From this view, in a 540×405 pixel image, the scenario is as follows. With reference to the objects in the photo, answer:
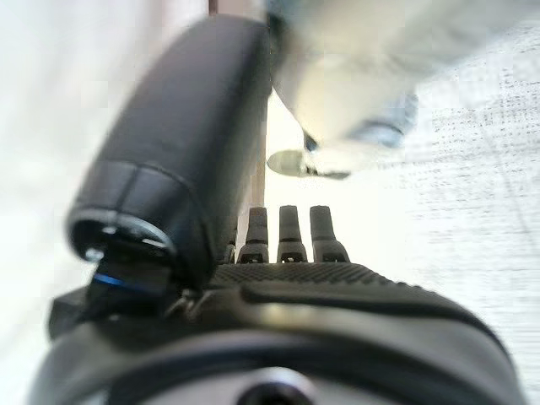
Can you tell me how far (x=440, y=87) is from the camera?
1.647 feet

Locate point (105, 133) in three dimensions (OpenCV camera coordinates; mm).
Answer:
(-182, -85, 322)

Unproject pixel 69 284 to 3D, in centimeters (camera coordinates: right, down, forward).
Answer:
(-21.5, 10.0, 30.5)

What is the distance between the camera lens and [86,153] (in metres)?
0.31

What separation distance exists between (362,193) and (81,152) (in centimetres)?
51.0

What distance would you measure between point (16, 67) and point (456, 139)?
0.70 m

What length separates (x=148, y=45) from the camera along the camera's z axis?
0.36 meters

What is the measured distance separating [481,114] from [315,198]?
346 millimetres

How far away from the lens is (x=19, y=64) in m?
0.29

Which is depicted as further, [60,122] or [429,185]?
[429,185]

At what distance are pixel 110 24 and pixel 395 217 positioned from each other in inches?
23.15

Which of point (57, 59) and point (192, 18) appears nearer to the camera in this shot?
point (57, 59)

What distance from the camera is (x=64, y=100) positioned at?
0.31 m

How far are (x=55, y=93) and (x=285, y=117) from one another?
1.452 ft

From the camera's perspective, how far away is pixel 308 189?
0.58 metres

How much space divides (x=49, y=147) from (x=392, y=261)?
2.025ft

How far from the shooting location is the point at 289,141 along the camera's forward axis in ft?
1.97

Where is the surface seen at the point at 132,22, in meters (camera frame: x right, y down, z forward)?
(-0.160, -0.243, 0.346)

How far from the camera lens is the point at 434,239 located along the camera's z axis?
20.24 inches

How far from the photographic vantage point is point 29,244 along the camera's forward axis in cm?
29.6

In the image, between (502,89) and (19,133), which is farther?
(502,89)
